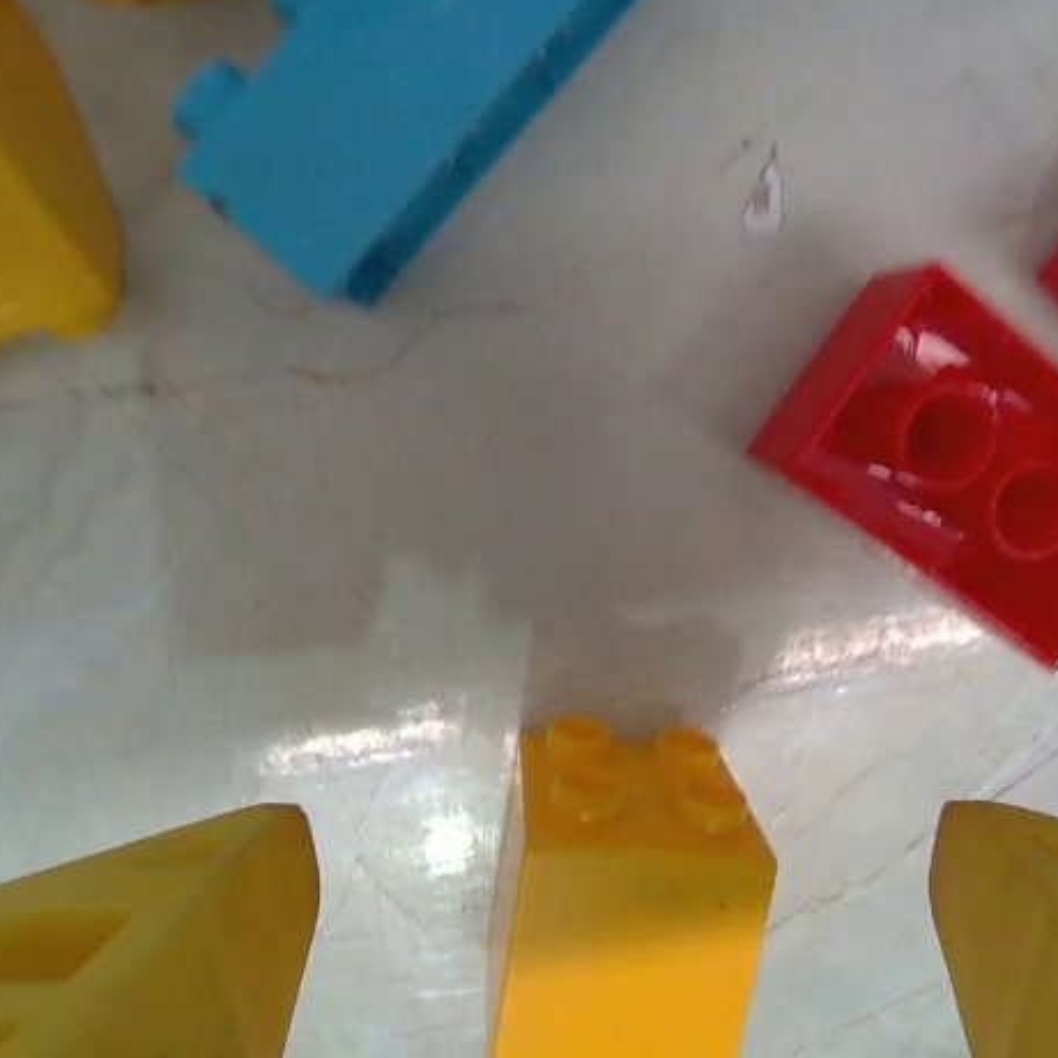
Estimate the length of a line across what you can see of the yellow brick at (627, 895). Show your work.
Actual span: about 3.1 cm
Edge pixels: (517, 887), (770, 907)
Span in pixels = sqrt((770 - 517)^2 + (907 - 887)^2) = 254 px
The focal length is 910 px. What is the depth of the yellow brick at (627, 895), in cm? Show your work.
Distance from the camera = focal length * actual span / span in pixels = 910 * 3.1 / 254 = 11.1 cm
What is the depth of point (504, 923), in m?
0.118
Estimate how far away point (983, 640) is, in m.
0.144
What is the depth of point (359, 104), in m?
0.090
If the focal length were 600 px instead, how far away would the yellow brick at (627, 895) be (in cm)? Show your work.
Distance from the camera = focal length * actual span / span in pixels = 600 * 3.1 / 254 = 7.3 cm
